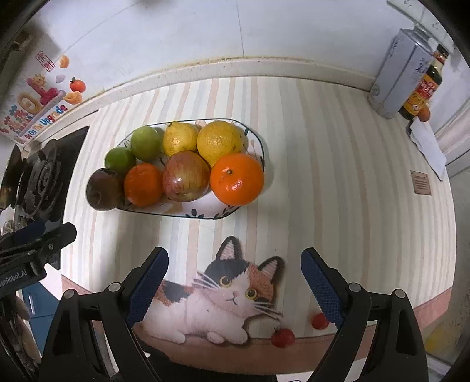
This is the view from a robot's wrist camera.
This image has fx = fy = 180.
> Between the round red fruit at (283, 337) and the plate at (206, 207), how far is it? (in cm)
About 20.9 cm
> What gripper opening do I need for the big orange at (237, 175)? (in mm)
About 60 mm
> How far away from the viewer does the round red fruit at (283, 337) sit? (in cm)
About 18.2 cm
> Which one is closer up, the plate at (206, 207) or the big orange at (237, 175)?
The big orange
